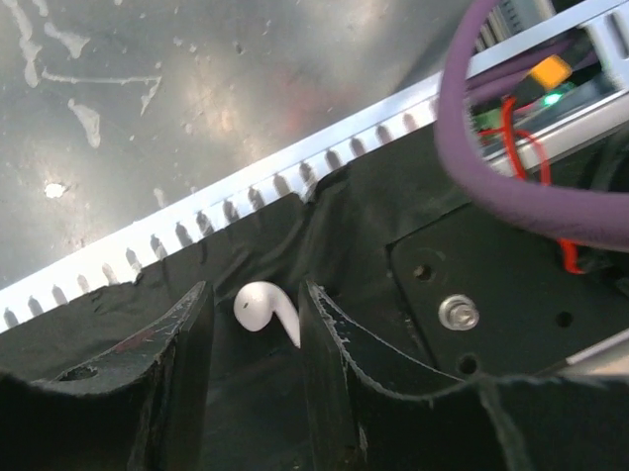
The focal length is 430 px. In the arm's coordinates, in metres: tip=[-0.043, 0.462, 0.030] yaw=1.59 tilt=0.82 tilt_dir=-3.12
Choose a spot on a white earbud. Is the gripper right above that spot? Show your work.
White earbud: pixel (262, 302)
Where the gripper would land: (256, 291)
Error right in the image ≈ 0.002 m
Error up in the image ≈ -0.004 m
Image right, in the arm's axes = (cos(yaw), sin(yaw)) = (cos(1.59), sin(1.59)) = (-0.019, 1.000)
Image up, in the arm's axes = (-sin(yaw), cos(yaw)) = (-1.000, -0.019)
Move = error right × image right + error up × image up = 0.002 × (-0.019, 1.000) + (-0.004) × (-1.000, -0.019) = (0.004, 0.002) m
Goal = tip + move = (-0.043, 0.462) + (0.004, 0.002) = (-0.039, 0.464) m
Length of the move = √(0.004² + 0.002²) = 0.004 m
Lined up (within 0.02 m)? 0.004 < 0.02, so yes
